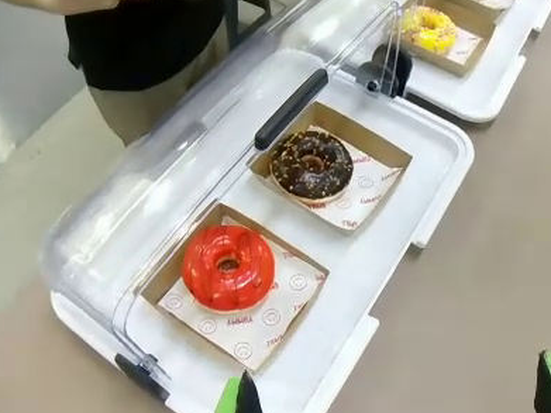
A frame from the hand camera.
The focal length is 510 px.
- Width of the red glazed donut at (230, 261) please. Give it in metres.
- 0.091 m wide.
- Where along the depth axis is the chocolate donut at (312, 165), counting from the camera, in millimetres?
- Approximately 568 mm.
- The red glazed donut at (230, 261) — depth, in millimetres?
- Roughly 501 mm.
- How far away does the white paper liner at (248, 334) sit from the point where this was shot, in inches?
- It's roughly 19.2 in from the lens.
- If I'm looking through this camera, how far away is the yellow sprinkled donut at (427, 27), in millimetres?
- That's 726 mm.
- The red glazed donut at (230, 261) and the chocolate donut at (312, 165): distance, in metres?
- I get 0.145 m.
